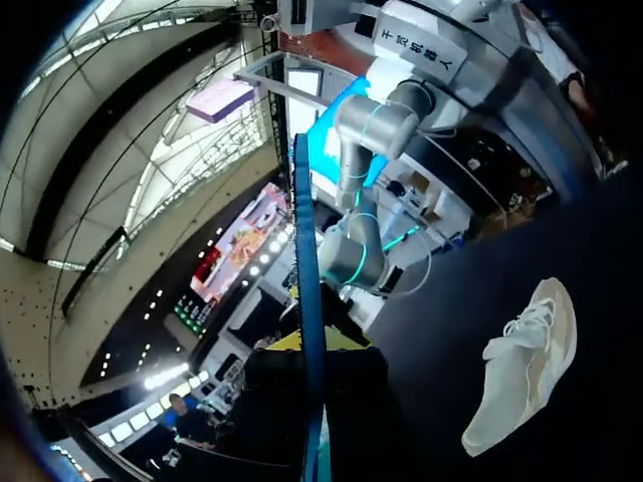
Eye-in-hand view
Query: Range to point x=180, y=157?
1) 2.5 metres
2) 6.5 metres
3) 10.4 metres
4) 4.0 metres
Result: 4
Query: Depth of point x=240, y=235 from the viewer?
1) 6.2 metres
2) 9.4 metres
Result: 1
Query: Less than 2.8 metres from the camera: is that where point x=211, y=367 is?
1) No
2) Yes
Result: 1
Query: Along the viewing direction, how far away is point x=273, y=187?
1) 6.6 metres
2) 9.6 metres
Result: 1
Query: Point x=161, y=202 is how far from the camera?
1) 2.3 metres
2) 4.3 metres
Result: 2
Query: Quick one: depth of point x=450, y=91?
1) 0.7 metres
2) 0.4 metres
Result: 2
